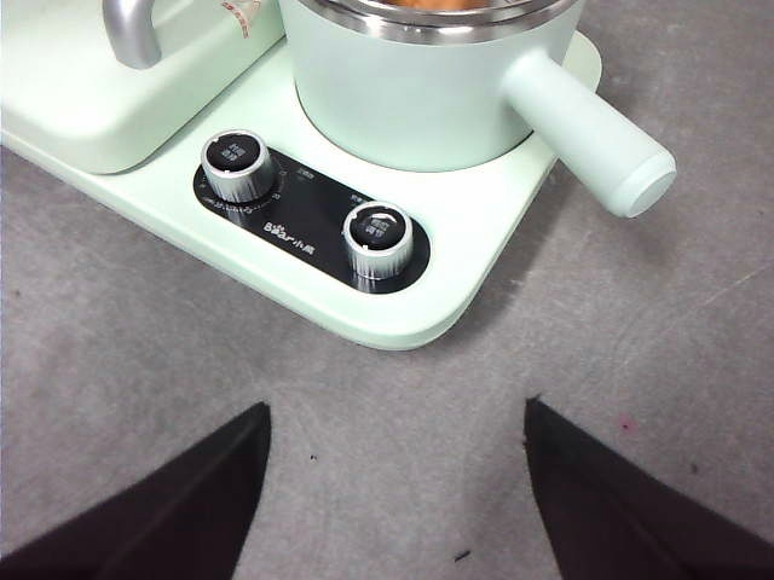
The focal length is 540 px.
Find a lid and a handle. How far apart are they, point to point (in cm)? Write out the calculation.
Lid: at (404, 21), depth ≈ 22.6 cm
Handle: at (617, 160), depth ≈ 22.0 cm
Offset across the image ≈ 10.4 cm
Depth offset = 22.6 - 22.0 = 0.6 cm
Straight-line distance = √(offset across the image² + depth offset²) = √(10.4² + 0.6²) = 10.4 cm
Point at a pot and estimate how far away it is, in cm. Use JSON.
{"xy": [415, 90], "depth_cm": 25.1}
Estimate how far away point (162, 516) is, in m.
0.08
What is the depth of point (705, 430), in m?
0.29
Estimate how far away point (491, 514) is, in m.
0.27
